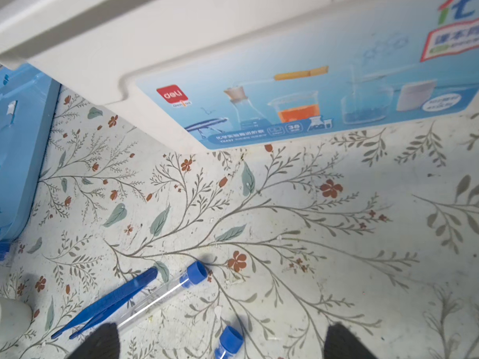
Operator: A gripper sweeps horizontally across the image from the left edge to the right edge. Which does it pass first, the blue tweezers at [95, 314] or the blue cap at [232, 340]?
Robot: The blue tweezers
Operator: To help a person at the camera spot the blue tweezers at [95, 314], should I tell them it's right or left of the blue cap at [232, 340]?
Robot: Left
